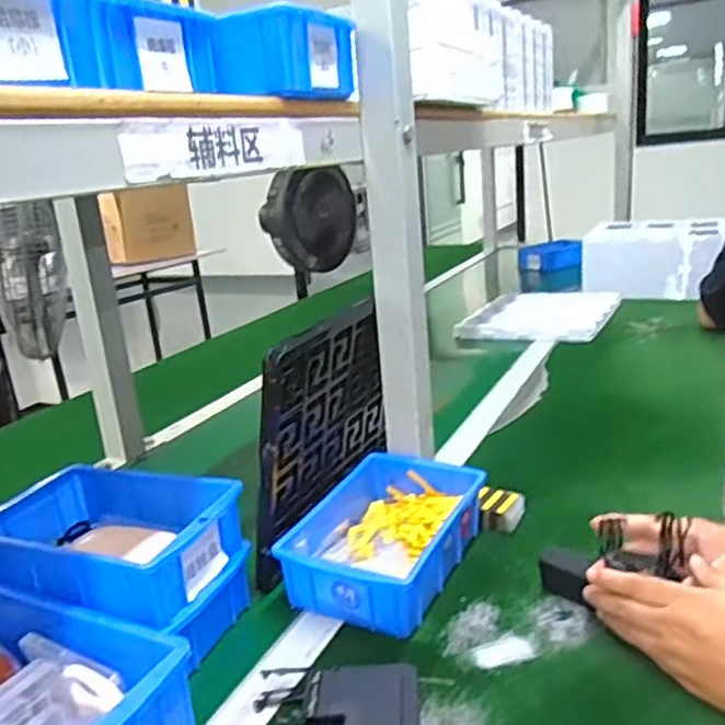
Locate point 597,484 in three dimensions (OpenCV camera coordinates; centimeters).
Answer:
(27.5, 14.3, 80.2)

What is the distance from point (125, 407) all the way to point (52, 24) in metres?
0.639

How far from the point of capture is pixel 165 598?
0.515 meters

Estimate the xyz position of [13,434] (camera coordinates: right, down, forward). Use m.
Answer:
(-0.585, 0.120, 1.150)

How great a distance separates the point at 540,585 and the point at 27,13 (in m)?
0.577

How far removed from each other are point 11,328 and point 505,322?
1008 millimetres

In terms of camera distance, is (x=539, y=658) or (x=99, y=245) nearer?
(x=539, y=658)

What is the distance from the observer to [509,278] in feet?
8.984

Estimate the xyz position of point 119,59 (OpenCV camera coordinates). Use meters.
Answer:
(-0.160, -0.199, 0.451)

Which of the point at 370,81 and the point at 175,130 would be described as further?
the point at 370,81

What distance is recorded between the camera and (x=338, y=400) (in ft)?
2.306

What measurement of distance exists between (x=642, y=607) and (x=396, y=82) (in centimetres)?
49.2

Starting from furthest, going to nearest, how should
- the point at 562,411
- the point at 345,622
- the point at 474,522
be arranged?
1. the point at 562,411
2. the point at 474,522
3. the point at 345,622

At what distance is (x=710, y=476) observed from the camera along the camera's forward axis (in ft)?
2.598

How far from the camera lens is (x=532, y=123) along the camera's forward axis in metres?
1.278

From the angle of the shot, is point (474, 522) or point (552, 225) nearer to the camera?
point (474, 522)

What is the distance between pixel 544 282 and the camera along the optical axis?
2172 mm

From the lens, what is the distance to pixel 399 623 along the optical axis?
569 mm

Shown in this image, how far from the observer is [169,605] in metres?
0.518

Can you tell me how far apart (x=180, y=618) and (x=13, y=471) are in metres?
0.751

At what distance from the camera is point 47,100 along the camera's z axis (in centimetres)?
35.3

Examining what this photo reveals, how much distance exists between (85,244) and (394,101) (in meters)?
0.468

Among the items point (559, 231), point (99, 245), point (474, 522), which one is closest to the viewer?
point (474, 522)
